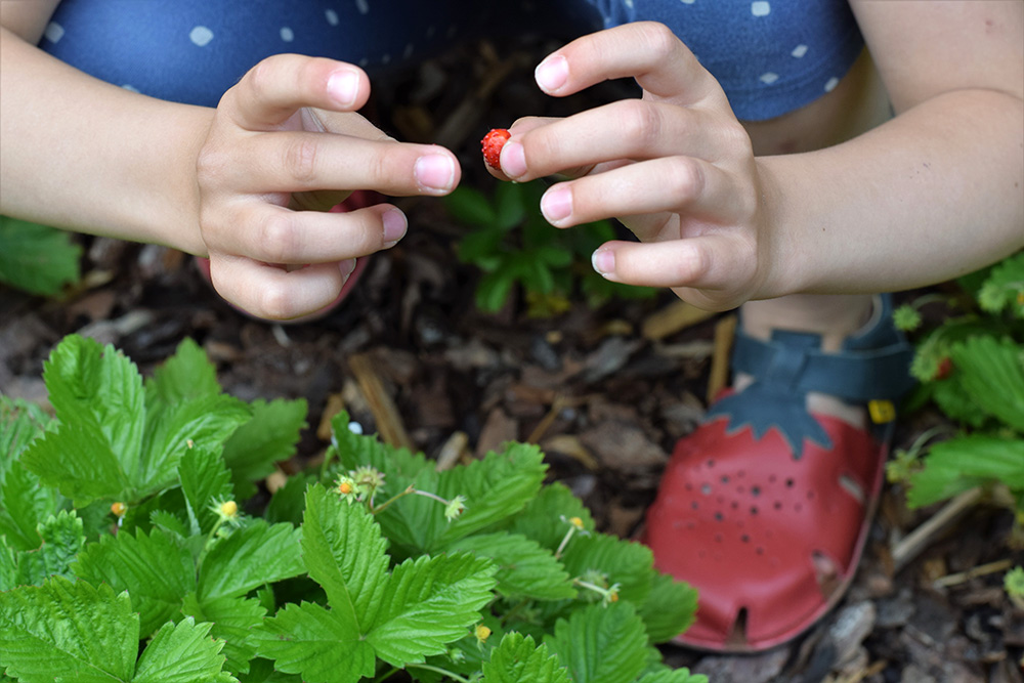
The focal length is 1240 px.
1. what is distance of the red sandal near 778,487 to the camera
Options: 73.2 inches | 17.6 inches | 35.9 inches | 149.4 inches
17.6 inches
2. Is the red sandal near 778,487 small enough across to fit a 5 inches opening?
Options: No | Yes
Yes
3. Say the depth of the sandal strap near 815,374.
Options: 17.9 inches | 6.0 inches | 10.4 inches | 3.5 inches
17.9 inches
